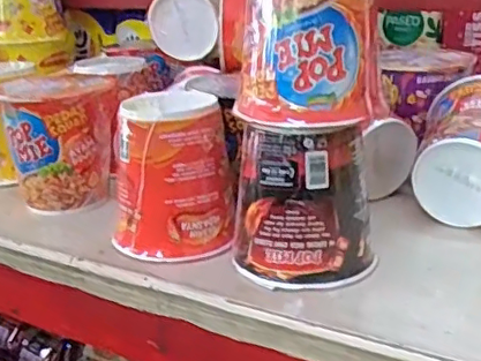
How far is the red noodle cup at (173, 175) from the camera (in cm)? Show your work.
Edges: (173, 89), (173, 261)
Physical span ≈ 13.2 cm
Apparent span = 261 - 89 = 172 px
Focal length ≈ 650 px
Distance = focal length × physical span / apparent span = 650 × 13.2 / 172 = 49.9 cm
